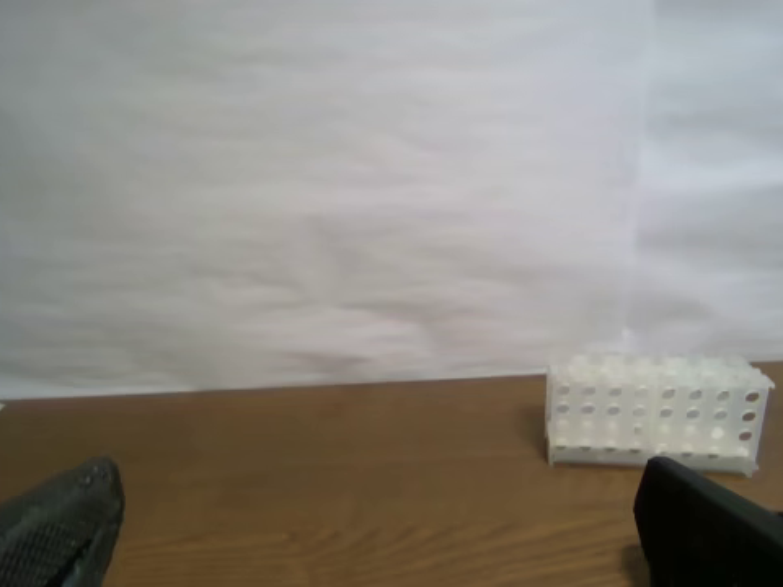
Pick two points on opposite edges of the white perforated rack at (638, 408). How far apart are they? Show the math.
True size ~ 19.1 cm
Edges: (547, 405), (762, 417)
Size in pixels = sqrt((762 - 547)**2 + (417 - 405)**2) = 215 px
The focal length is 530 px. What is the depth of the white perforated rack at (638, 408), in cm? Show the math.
Depth = focal length * true size / size in pixels = 530 * 19.1 / 215 = 47.1 cm
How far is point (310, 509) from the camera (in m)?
0.466
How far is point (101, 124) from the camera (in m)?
0.609
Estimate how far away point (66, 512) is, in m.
0.083
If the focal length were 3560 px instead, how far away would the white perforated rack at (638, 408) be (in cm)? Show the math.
Depth = focal length * true size / size in pixels = 3560 * 19.1 / 215 = 316.3 cm
